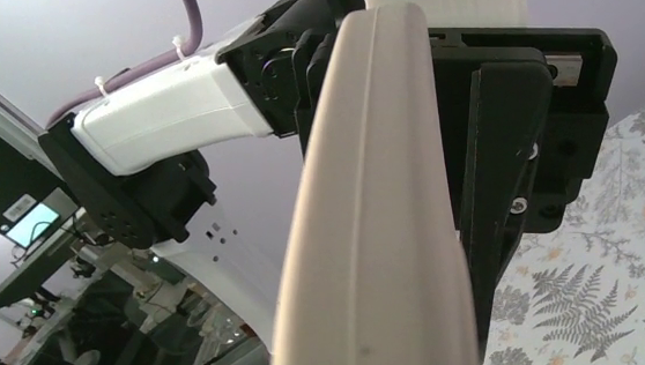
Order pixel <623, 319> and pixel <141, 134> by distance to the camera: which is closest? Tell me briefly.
Pixel <141, 134> is nearer the lens.
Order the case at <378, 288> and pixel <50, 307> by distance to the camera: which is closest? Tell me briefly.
The case at <378, 288> is nearer the lens.
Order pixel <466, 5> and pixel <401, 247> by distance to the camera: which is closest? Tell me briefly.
Pixel <401, 247> is nearer the lens.
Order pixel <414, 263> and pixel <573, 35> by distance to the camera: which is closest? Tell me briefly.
Pixel <414, 263> is nearer the lens.
